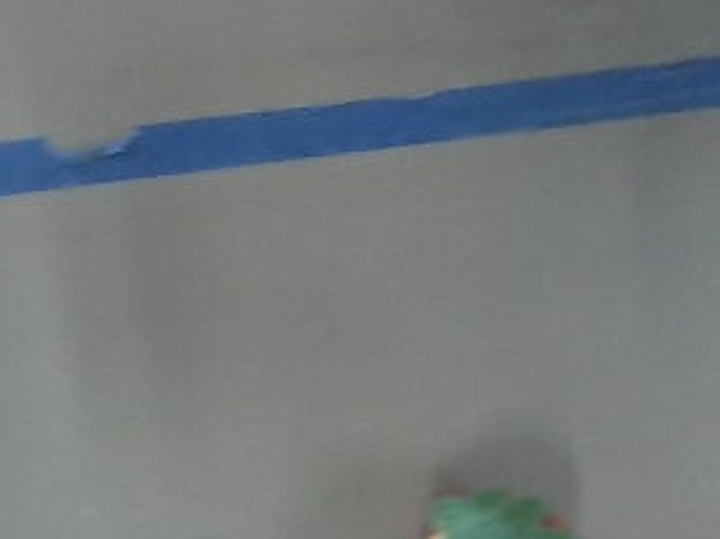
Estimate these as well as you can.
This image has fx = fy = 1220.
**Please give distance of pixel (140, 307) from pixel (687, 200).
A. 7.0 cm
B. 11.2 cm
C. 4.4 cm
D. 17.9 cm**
B

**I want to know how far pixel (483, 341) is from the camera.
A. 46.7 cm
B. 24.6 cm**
B

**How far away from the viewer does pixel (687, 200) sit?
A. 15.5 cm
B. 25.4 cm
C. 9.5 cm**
B

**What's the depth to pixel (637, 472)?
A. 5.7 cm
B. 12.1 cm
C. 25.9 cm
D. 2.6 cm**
C

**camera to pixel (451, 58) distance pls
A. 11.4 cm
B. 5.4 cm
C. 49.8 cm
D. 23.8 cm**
D

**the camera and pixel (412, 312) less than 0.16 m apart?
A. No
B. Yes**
A

